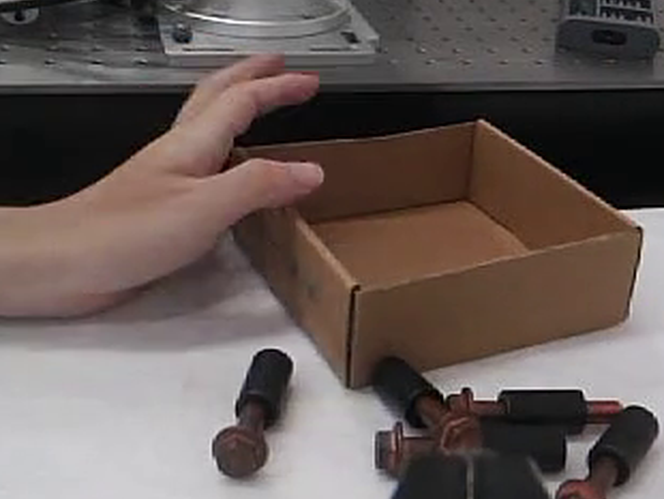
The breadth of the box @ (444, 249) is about 7.0 in.
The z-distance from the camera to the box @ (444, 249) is 21.1 in.
